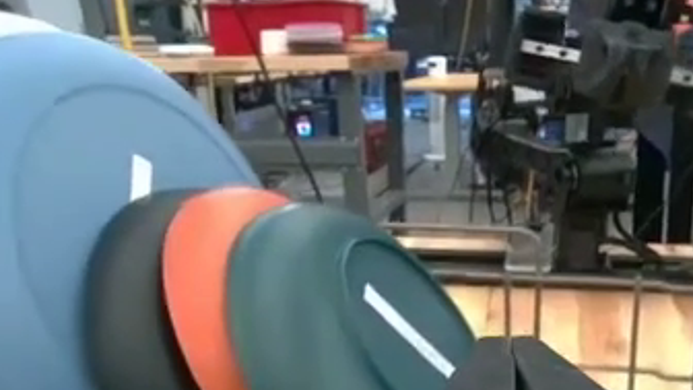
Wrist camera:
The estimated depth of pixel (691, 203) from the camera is 117.3cm.
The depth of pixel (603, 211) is 68.6cm.
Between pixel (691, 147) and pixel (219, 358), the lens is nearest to pixel (219, 358).
